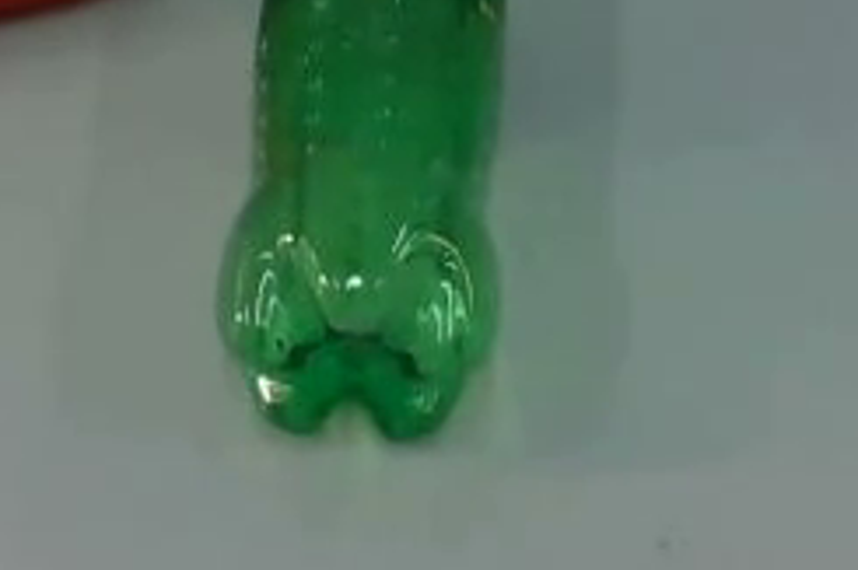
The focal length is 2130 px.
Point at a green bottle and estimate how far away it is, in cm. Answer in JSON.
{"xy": [362, 260], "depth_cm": 45.4}
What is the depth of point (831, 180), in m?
0.53
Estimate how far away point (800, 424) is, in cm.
48.2
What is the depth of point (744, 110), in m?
0.55
